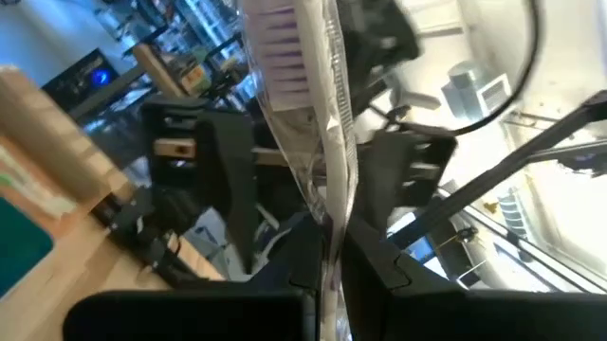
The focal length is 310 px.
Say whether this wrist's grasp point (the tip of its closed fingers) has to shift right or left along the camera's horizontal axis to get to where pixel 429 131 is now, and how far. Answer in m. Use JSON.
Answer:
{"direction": "right", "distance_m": 0.065}

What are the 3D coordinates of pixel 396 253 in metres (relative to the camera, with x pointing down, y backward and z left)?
(0.019, -0.074, -0.022)

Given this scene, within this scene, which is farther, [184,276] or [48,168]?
[184,276]

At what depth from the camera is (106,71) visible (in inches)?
79.74

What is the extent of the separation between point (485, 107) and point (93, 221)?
9.904 feet

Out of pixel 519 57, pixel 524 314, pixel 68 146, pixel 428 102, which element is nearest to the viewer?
pixel 524 314

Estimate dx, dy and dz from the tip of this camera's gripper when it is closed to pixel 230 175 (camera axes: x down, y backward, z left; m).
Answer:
(-0.018, -0.040, 0.046)

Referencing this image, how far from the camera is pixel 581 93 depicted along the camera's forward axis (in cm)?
225.9

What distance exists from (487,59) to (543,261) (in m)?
1.841

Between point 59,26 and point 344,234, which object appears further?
point 59,26

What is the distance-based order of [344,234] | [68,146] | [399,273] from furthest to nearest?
[68,146]
[344,234]
[399,273]

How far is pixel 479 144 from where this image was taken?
323.7cm

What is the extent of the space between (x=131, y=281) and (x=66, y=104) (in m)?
1.991

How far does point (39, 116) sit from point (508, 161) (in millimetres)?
970

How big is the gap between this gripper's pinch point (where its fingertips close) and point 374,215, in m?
0.052

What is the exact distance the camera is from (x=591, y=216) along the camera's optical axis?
2684 millimetres

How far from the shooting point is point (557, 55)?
2.249 meters

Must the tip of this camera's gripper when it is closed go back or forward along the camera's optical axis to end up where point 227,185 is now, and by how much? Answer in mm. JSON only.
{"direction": "forward", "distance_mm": 42}

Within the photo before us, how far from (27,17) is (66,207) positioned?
9.306 ft

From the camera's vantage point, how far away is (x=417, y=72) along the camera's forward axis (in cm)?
400.7

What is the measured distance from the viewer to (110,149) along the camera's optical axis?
2318mm

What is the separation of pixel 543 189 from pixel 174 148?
385.2cm

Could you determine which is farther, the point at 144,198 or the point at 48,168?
the point at 144,198

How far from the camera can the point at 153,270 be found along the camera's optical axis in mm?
617

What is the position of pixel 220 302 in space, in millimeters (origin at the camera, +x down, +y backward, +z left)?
(14, -34, 9)

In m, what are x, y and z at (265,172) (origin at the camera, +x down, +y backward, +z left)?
(0.000, -0.190, 0.025)

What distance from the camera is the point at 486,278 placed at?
182.88 inches
